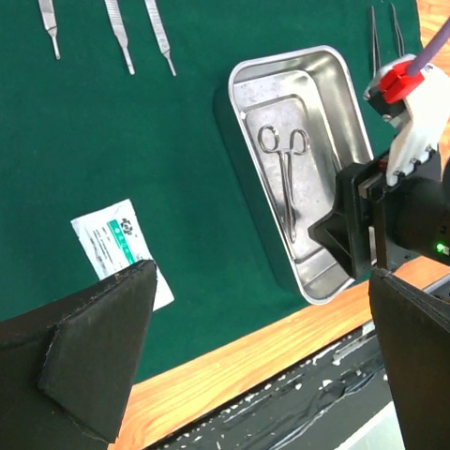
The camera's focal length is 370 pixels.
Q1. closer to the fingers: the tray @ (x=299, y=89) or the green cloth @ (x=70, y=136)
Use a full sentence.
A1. Among the tray @ (x=299, y=89) and the green cloth @ (x=70, y=136), the end effector's fingertips are closer to the green cloth.

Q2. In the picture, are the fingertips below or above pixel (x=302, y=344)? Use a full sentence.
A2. In the picture, the fingertips are above pixel (x=302, y=344).

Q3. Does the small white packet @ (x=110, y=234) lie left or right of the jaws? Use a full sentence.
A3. Aligning the TCP with the small white packet @ (x=110, y=234) requires a shift to the left.

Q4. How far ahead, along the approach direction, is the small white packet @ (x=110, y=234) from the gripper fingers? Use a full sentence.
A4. The approach depth from the fingertips to the small white packet @ (x=110, y=234) is about 96 millimeters.

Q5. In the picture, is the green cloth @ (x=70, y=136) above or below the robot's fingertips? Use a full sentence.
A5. In the picture, the green cloth @ (x=70, y=136) is above the robot's fingertips.

